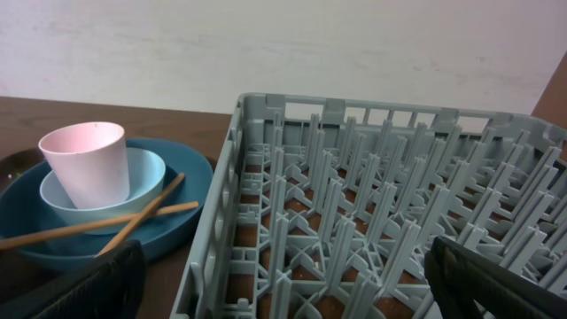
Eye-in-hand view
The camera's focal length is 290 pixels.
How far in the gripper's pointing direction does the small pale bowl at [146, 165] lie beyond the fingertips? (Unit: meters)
0.250 m
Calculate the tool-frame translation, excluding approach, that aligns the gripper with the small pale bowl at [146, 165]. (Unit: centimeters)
17.0 cm to the left and 8.6 cm down
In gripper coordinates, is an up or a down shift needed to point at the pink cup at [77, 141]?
Down
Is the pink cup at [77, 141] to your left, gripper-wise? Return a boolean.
True
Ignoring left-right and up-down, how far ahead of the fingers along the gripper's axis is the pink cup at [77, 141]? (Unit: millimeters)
222 mm
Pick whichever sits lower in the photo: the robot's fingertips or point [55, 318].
Point [55, 318]
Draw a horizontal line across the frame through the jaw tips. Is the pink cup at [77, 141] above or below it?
Above
